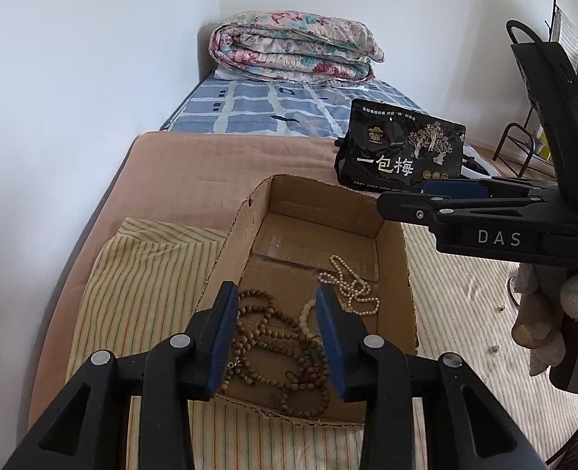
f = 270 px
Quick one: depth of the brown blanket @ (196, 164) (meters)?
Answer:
I'd say 0.442 m.
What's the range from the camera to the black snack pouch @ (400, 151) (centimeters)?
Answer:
Maybe 41.9 cm.
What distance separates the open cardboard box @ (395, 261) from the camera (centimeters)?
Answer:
I'd estimate 28.1 cm.
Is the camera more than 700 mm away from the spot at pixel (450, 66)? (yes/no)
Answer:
Yes
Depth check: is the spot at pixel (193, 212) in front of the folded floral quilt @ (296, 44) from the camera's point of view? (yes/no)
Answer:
Yes
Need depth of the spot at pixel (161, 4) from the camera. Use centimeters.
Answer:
It's 40.6 cm away.
